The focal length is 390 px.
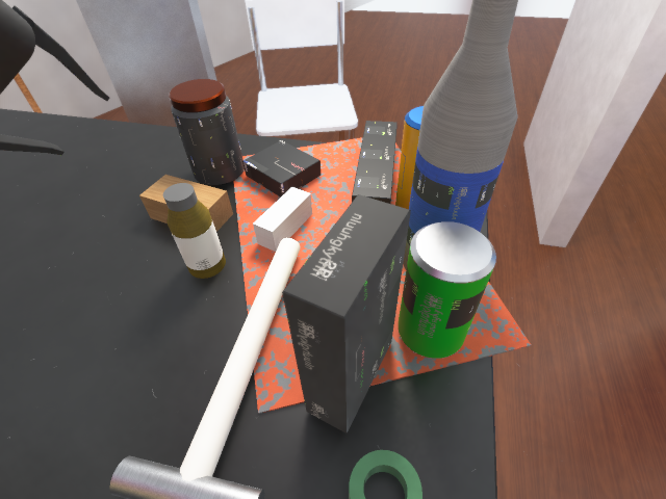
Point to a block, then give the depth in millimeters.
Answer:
(283, 218), 467 millimeters

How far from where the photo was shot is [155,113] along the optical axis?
6.066 feet

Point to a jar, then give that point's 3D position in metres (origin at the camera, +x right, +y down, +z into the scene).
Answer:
[207,131], at (-0.163, -0.153, 0.507)

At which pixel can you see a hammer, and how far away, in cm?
(219,412), 31.9 cm

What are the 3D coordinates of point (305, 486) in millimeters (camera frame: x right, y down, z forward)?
(-21, 185, 304)

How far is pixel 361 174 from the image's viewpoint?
515 mm

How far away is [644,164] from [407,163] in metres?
2.404

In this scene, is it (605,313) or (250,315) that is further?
(605,313)

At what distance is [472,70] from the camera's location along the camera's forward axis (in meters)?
0.284

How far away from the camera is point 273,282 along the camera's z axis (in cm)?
41.2

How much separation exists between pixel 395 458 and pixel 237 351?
0.529 ft

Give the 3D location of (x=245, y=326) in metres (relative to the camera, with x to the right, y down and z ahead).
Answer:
(-0.085, 0.075, 0.377)

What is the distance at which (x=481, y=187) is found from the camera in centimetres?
33.9

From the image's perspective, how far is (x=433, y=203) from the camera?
0.359 metres

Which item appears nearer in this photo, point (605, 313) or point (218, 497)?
point (218, 497)

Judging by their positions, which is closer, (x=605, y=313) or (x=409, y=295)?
(x=409, y=295)

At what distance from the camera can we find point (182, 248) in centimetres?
42.2

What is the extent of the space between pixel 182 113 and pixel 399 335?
1.241 ft

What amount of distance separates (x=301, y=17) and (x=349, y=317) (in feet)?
6.026

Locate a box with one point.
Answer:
[376, 161]

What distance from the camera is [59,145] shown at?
2.216 feet
